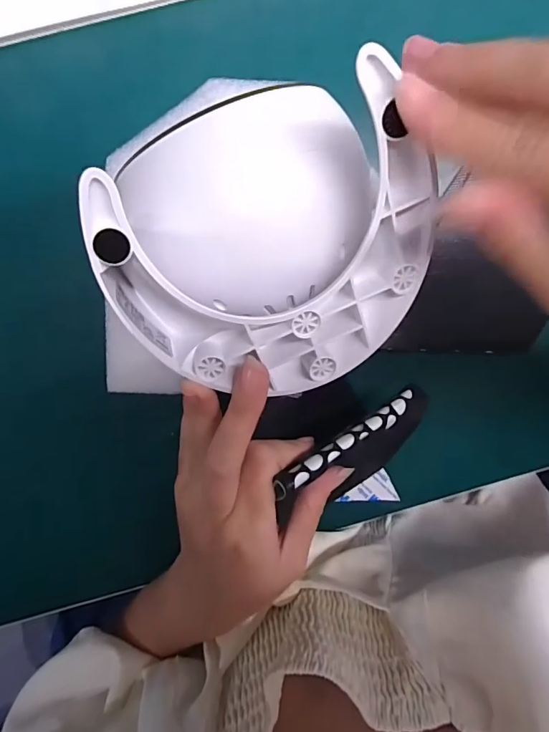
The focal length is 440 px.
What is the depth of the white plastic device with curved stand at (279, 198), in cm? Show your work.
Endpoints: (78, 206), (437, 206)
Physical span ≈ 12.6 cm
Apparent span = 437 − 78 = 359 px
Depth = focal length × physical span / apparent span = 440 × 12.6 / 359 = 15.4 cm
